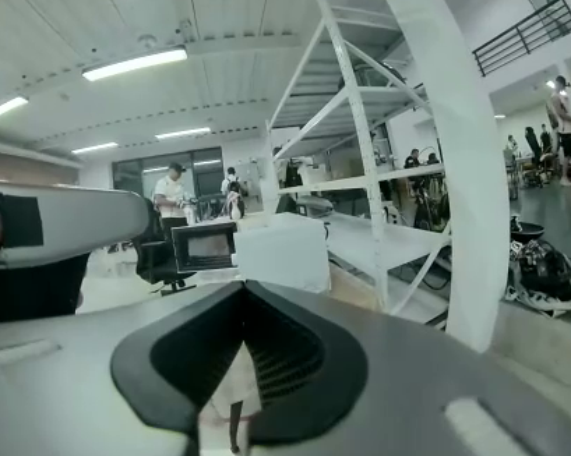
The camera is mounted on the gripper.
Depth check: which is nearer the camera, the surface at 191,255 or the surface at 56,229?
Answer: surface at 56,229
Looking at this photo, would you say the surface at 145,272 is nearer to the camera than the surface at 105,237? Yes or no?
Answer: no
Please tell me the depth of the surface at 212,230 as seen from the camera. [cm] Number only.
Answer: 101.6
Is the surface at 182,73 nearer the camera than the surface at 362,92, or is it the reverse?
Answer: surface at 362,92
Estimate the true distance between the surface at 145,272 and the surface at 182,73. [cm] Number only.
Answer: 256.8
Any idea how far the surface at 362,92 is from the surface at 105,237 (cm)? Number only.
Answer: 108.9
